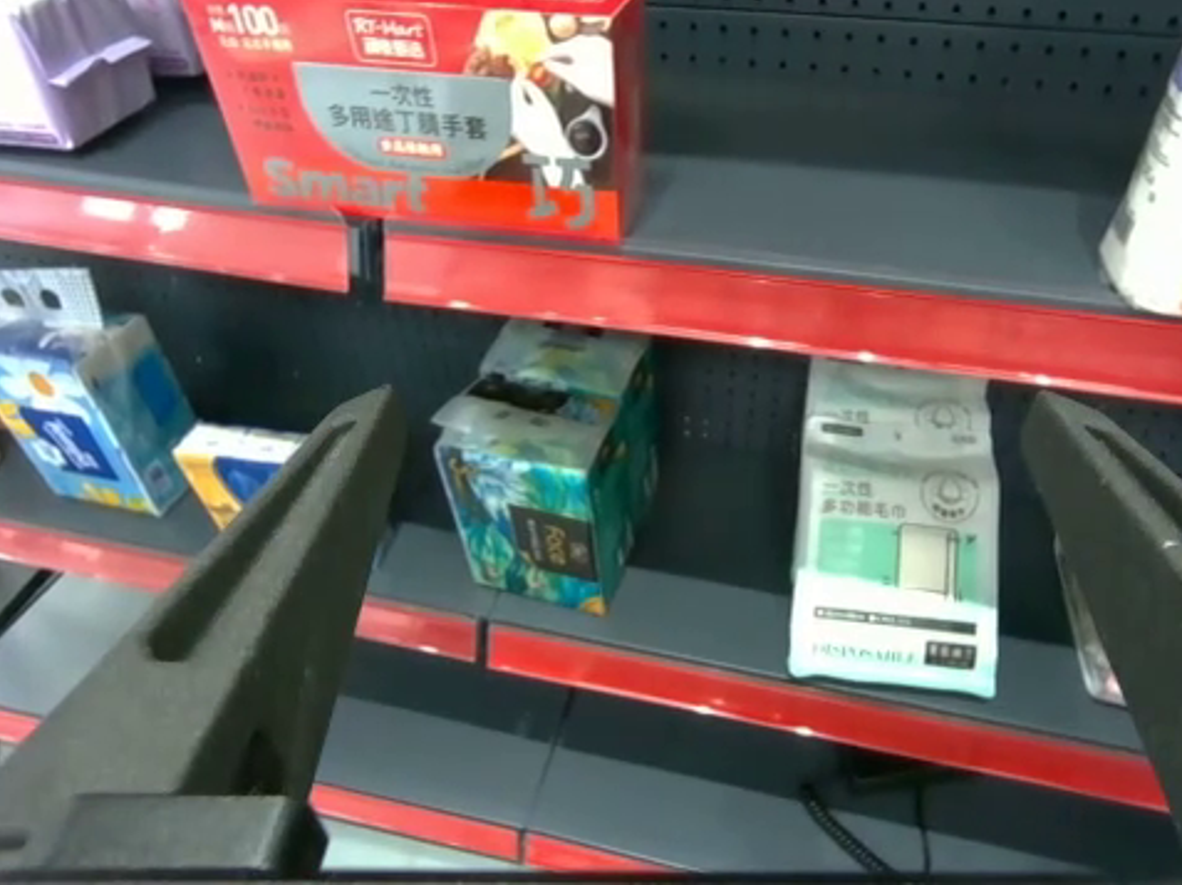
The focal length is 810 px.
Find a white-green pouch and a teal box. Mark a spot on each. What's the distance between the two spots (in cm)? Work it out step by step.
White-green pouch: at (898, 516), depth ≈ 68.7 cm
Teal box: at (78, 385), depth ≈ 67.6 cm
Difference across the image ≈ 70.0 cm
Depth difference = 68.7 − 67.6 = 1.1 cm
Straight-line distance = √(difference across the image² + depth difference²) = √(70.0² + 1.1²) = 70.0 cm
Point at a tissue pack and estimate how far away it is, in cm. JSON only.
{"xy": [6, 68], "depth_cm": 48.6}
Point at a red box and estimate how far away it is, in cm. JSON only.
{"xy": [442, 105], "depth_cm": 41.7}
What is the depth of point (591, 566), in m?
0.67
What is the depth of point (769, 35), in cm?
60.5
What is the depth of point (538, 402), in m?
0.65
